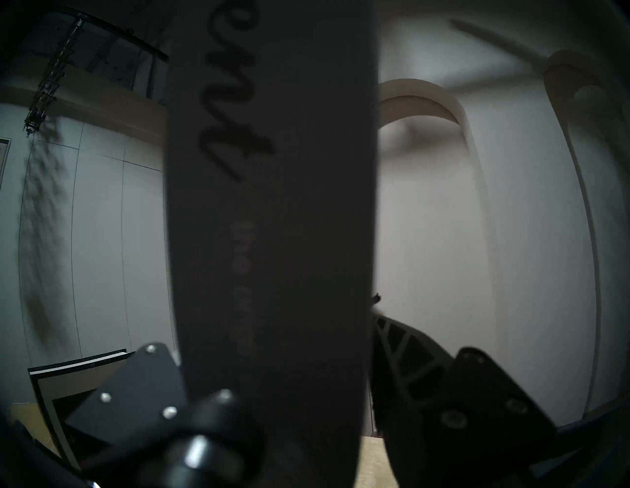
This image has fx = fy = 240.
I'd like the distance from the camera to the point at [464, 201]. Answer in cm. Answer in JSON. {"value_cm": 130}
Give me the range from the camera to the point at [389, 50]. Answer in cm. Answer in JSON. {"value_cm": 134}
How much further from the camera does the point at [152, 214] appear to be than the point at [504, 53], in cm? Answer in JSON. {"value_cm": 104}
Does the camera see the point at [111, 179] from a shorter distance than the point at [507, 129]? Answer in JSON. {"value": false}
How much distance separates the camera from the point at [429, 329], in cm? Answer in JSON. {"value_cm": 135}
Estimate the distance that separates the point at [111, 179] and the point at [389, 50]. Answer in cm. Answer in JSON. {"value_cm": 229}
